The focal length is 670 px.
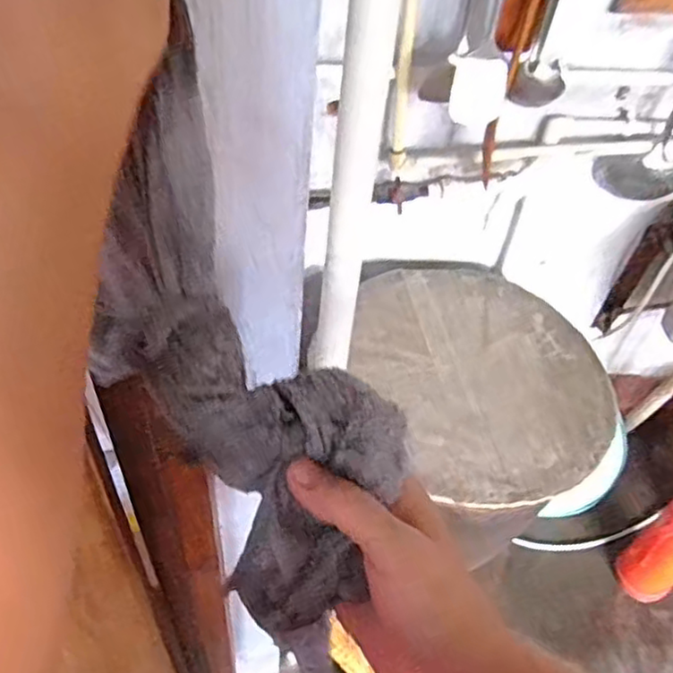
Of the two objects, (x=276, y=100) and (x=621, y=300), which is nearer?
(x=276, y=100)

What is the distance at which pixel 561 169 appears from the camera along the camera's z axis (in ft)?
4.149

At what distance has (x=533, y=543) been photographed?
1.541 meters

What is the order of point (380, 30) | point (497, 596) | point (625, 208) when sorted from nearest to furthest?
point (380, 30) < point (625, 208) < point (497, 596)

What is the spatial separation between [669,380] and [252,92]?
1.505m

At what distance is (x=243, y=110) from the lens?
1.185 ft

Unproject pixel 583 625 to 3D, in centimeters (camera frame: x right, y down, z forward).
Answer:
(55.0, 64.8, 147.4)

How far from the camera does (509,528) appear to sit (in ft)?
5.074

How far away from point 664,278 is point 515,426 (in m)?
0.497

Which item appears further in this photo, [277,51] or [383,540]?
[277,51]

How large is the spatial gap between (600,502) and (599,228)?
618 millimetres

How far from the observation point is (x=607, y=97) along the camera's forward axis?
1.179 metres

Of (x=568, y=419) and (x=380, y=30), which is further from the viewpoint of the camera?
(x=568, y=419)

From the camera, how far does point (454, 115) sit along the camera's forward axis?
1.074 m

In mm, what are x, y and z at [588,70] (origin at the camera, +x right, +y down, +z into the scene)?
(401, -421, 1147)

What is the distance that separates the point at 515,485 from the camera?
104.1 cm

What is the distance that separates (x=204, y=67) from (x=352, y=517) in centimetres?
22.9

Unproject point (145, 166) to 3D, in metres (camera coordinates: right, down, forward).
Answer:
(-0.071, -0.062, 0.254)

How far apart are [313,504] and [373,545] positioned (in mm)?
31

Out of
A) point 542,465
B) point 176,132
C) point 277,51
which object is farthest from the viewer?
point 542,465

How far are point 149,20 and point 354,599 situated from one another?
24.2 cm

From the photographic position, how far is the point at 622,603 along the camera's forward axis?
151.4cm

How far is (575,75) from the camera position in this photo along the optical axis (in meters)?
1.154
